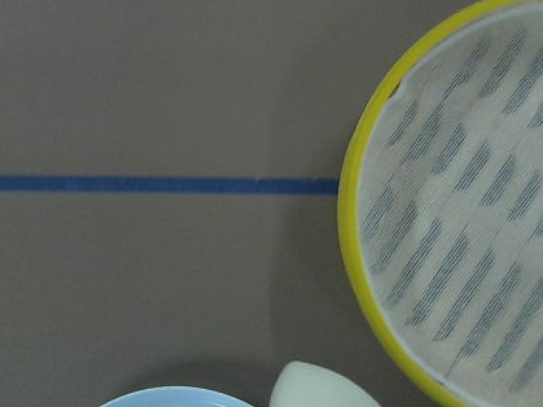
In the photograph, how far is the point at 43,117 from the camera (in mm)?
365

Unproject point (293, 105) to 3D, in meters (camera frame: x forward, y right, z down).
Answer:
(0.353, 0.013, -0.058)

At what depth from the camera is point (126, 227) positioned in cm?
35.8

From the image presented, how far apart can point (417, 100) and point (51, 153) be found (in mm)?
218

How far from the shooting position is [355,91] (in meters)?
0.35

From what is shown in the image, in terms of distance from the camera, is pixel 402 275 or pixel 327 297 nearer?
pixel 402 275

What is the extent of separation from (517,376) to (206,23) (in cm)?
26.2

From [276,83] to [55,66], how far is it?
0.14m

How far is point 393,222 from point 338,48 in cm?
11.0

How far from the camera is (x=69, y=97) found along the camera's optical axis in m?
0.36

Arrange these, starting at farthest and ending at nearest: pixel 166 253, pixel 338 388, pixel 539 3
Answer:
pixel 166 253
pixel 539 3
pixel 338 388

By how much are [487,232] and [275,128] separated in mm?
132

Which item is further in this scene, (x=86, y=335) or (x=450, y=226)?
(x=86, y=335)

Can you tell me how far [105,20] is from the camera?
364mm

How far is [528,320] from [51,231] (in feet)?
0.90

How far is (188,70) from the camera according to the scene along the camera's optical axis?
0.36 meters

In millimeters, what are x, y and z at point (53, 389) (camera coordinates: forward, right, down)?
(358, -127, 108)

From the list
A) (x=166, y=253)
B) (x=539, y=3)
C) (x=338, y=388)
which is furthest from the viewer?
(x=166, y=253)

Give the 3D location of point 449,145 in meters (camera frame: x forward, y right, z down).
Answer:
(0.324, 0.096, -0.031)

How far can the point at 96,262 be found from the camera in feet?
1.18

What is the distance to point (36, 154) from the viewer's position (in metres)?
0.36

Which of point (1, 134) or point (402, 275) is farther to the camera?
point (1, 134)

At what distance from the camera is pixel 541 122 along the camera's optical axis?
322mm
